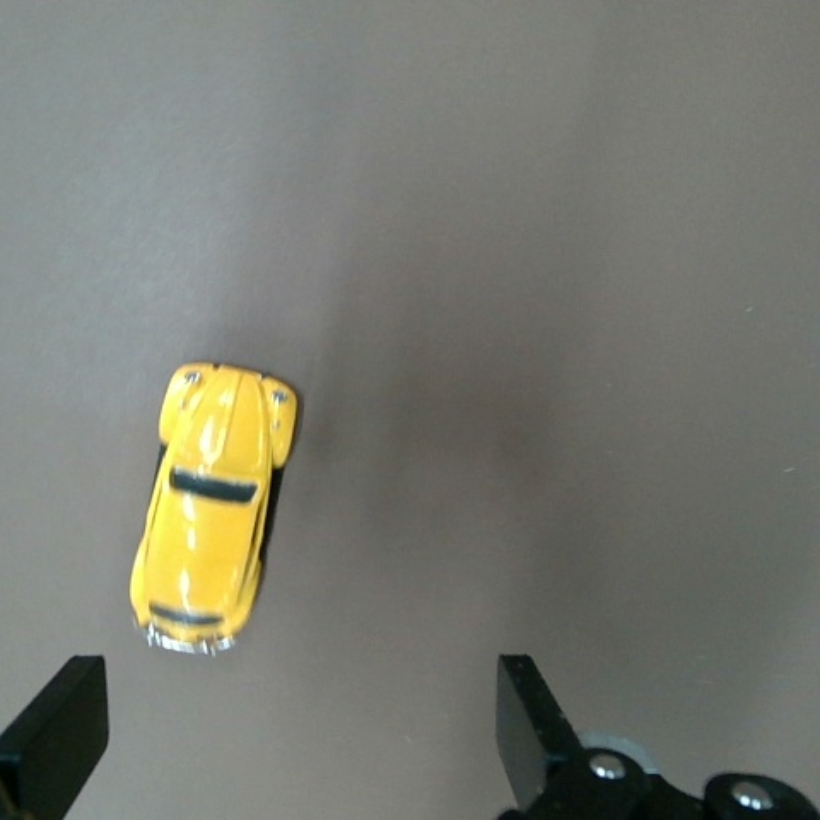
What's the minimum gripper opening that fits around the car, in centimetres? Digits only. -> 4.1
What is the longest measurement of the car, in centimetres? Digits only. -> 10.8
